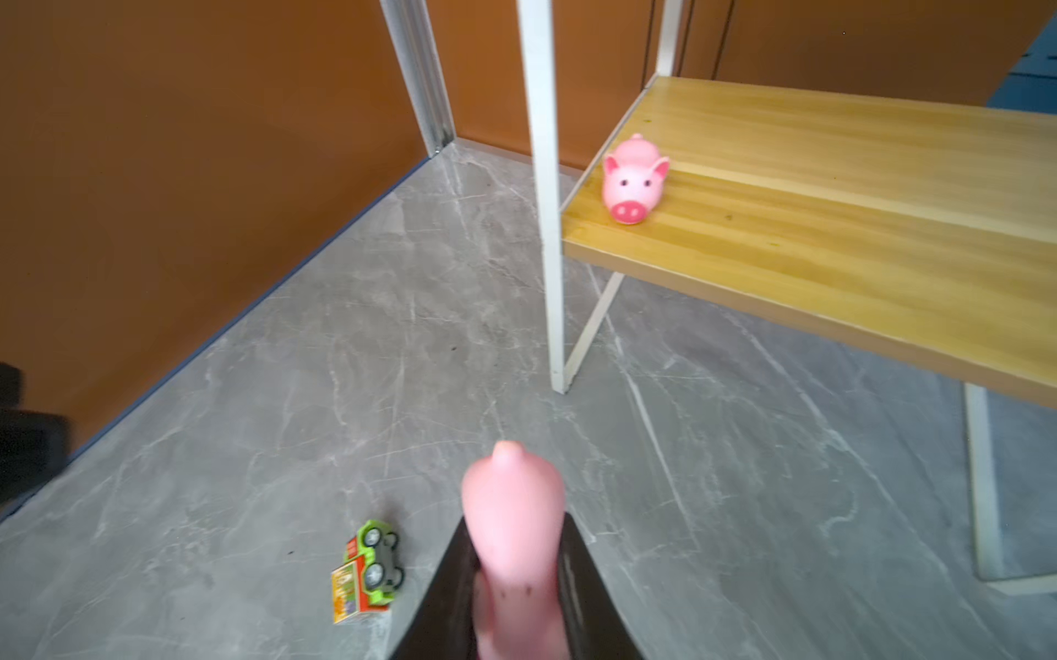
Q1. Quick check: width of the pink pig at column 636, row 168 (centimetres)?
A1. From the image, the width of the pink pig at column 636, row 168 is estimated at 3.7cm.

Q2. What's the distance from my viewpoint to the pink pig at column 636, row 168 (centimetres)?
A2. The camera is separated from the pink pig at column 636, row 168 by 18.6cm.

